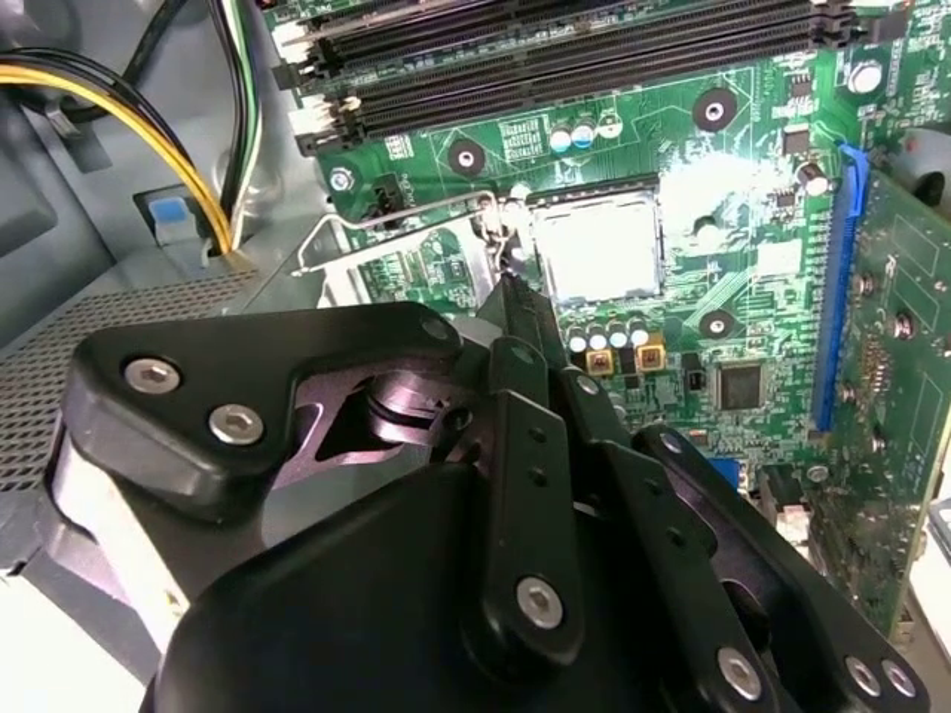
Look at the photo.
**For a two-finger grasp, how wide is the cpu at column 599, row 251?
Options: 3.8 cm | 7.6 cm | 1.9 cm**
3.8 cm

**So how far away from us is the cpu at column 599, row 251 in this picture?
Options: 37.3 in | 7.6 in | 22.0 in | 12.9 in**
7.6 in

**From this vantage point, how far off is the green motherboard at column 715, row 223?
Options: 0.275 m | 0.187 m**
0.187 m

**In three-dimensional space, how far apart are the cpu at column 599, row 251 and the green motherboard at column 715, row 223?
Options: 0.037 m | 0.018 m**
0.037 m

